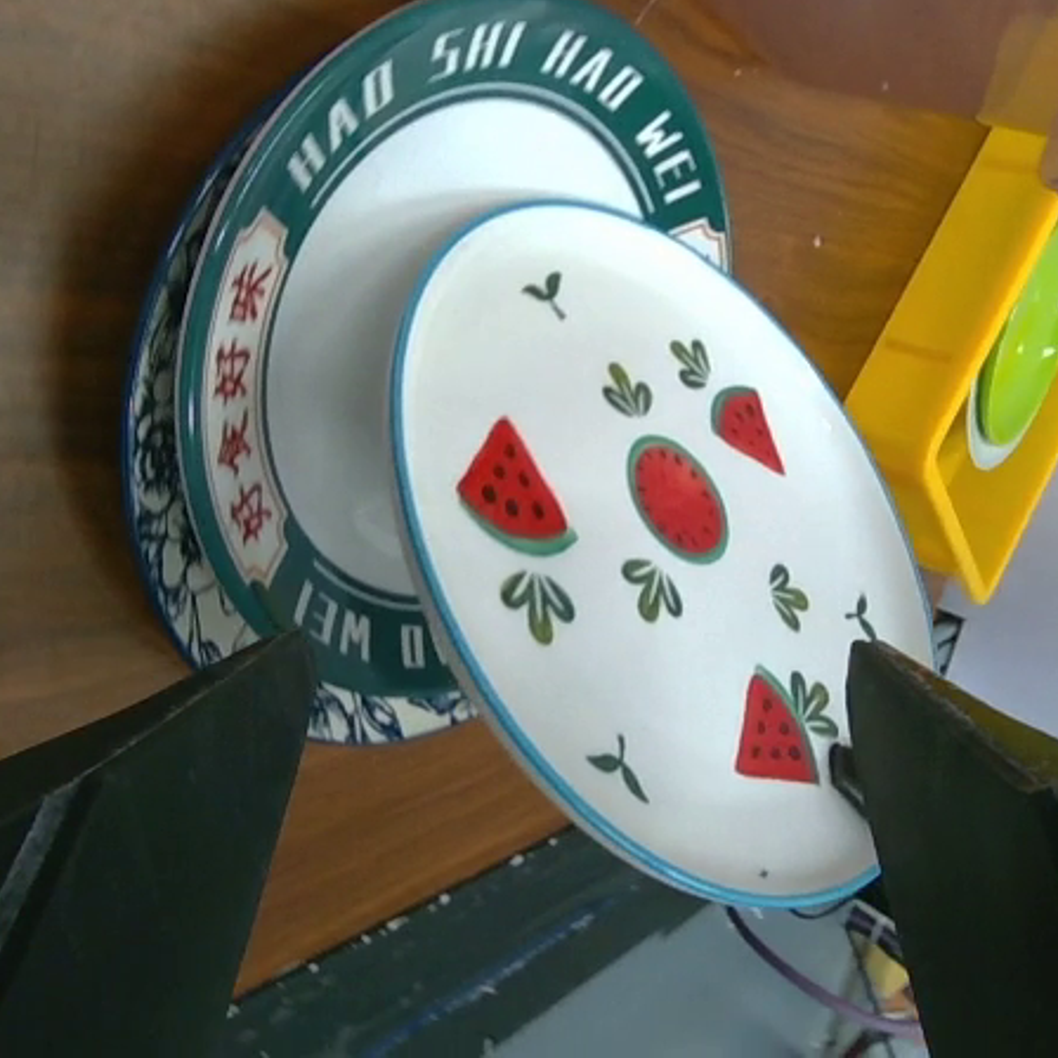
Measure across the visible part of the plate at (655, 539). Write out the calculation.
True size ≈ 19.2 cm
Edges: (479, 225), (841, 896)
Size in the image = √((841 − 479)² + (896 − 225)²) = 762 px
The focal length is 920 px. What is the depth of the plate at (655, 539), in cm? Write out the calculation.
Depth = focal length × true size ÷ size in the image = 920 × 19.2 ÷ 762 = 23.2 cm
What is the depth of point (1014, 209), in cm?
49.0
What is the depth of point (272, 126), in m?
0.185
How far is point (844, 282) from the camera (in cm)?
46.1
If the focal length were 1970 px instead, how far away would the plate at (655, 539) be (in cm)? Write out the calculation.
Depth = focal length × true size ÷ size in the image = 1970 × 19.2 ÷ 762 = 49.6 cm
